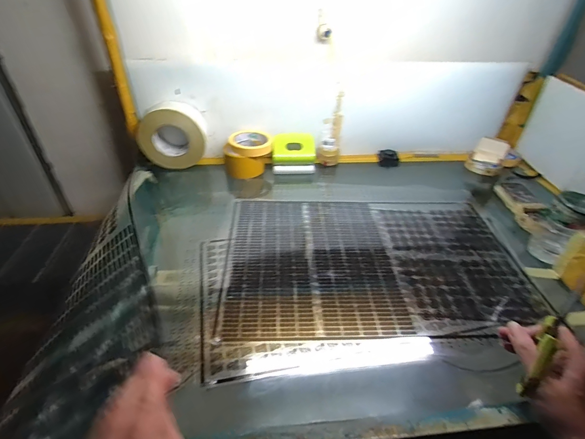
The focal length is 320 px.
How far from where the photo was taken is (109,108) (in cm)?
75.1

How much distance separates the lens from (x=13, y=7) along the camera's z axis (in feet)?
2.209

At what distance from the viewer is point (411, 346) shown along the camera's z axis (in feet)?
1.469

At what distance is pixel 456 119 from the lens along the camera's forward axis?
100.8cm

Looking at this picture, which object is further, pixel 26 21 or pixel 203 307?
pixel 26 21

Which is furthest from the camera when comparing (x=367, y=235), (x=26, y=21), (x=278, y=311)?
(x=26, y=21)

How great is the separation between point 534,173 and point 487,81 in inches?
10.57

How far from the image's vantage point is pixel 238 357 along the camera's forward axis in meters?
0.412

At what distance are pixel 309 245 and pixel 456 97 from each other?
70.9cm

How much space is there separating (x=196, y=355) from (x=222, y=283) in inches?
4.71

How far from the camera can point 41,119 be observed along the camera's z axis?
2.658ft

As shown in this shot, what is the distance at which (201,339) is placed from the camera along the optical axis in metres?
0.431

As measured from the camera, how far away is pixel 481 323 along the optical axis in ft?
1.544

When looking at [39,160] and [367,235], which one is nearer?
[367,235]

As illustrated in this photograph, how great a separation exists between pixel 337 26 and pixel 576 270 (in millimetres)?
1160

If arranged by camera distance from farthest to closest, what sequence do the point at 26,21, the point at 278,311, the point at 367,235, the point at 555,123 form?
1. the point at 555,123
2. the point at 26,21
3. the point at 367,235
4. the point at 278,311

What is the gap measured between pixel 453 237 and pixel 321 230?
25.7 centimetres

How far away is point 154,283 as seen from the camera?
25.62 inches

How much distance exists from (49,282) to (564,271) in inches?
42.00

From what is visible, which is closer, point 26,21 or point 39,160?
point 26,21

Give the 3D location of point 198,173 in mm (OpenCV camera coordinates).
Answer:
(-257, -127, 886)

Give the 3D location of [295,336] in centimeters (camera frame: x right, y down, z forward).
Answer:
(0.4, 16.1, 44.3)

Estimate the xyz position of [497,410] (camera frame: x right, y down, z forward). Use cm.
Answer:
(24.0, 22.3, 37.9)
